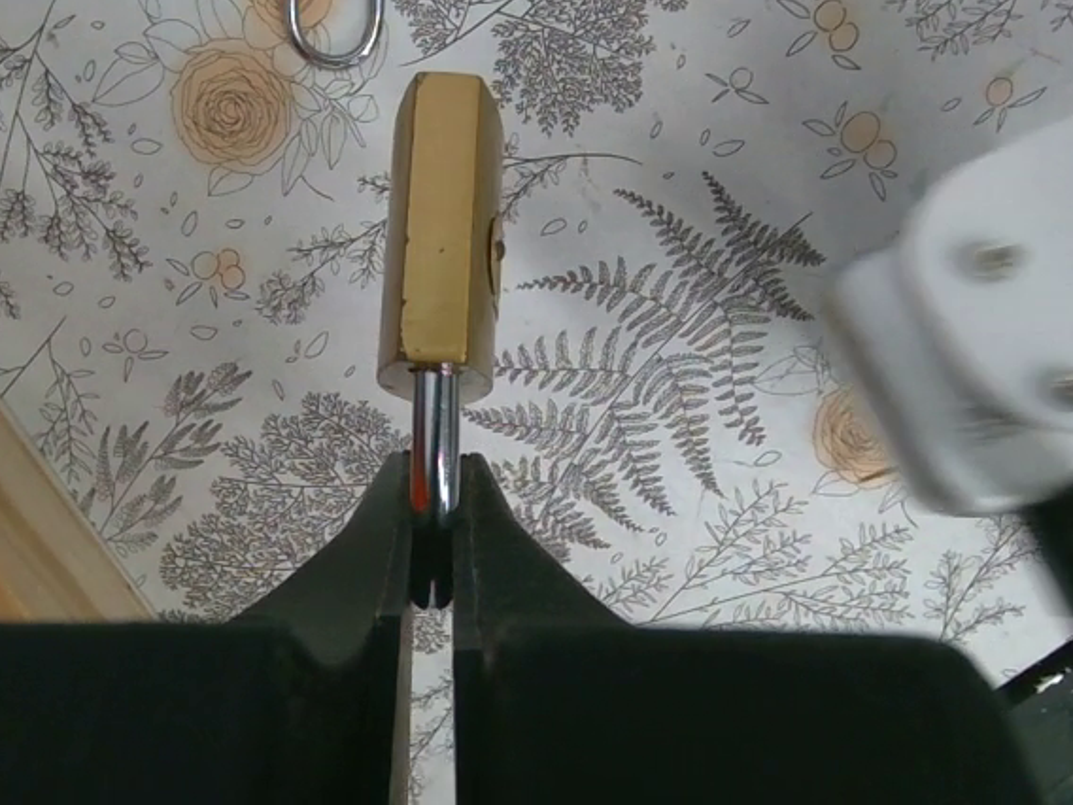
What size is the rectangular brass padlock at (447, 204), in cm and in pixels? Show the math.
True span ≈ 3.9 cm
Opposite edges: (437, 367), (456, 75)
Span in the image = √((456 − 437)² + (367 − 75)²) = 293 px
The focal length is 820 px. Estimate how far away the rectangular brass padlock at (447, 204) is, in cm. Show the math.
Distance = focal length × true span ÷ span in the image = 820 × 3.9 ÷ 293 = 10.9 cm
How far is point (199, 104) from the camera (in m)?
0.257
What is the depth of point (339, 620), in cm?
7.5
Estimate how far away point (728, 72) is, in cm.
25.0
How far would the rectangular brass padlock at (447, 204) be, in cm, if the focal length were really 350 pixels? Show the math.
Distance = focal length × true span ÷ span in the image = 350 × 3.9 ÷ 293 = 4.7 cm
